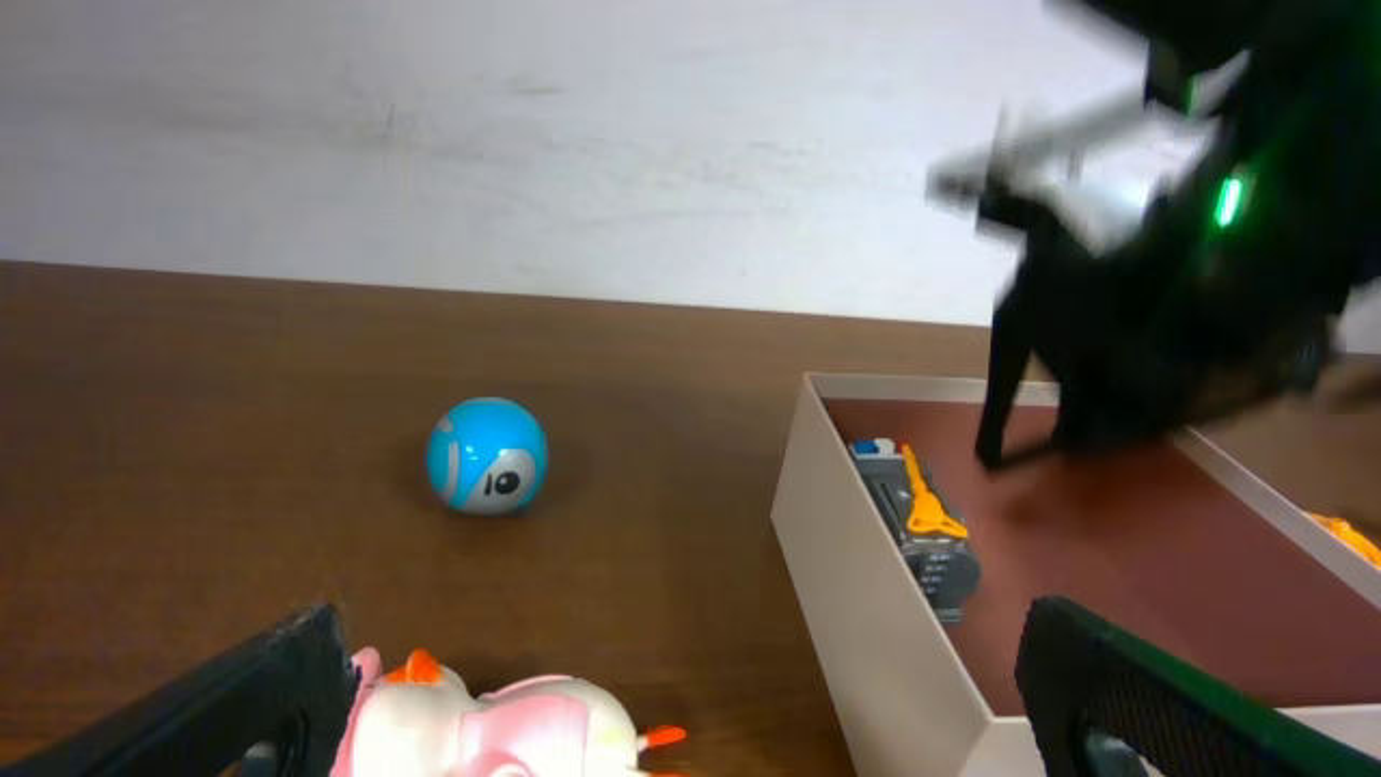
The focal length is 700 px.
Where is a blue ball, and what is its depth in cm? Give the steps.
Position in the image: (486, 445)
Opposite edges: (426, 456), (547, 456)
Size in pixels = 547 - 426 = 121 px
Actual size ≈ 5.8 cm
Distance = focal length * actual size / size in pixels = 700 * 5.8 / 121 = 33.6 cm
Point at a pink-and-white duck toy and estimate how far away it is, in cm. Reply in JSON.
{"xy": [549, 726], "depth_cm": 21.2}
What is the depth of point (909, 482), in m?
0.314
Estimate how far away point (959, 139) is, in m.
0.585
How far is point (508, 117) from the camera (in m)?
0.534
